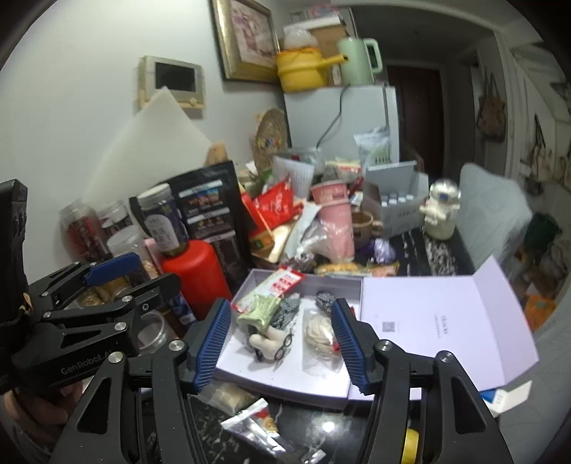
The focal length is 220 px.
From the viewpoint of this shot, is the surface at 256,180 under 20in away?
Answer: No.
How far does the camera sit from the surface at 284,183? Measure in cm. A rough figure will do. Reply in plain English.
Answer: Measured from the camera, the surface at 284,183 is 57cm away.
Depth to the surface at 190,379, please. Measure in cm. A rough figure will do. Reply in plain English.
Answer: From where the picture was taken, the surface at 190,379 is about 6cm away.
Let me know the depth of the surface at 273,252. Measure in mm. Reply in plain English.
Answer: The z-distance from the camera to the surface at 273,252 is 471mm.
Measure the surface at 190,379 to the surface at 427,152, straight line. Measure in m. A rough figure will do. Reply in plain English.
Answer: In the real scene, the surface at 190,379 and the surface at 427,152 are separated by 4.06m, point to point.
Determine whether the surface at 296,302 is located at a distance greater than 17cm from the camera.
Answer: Yes.
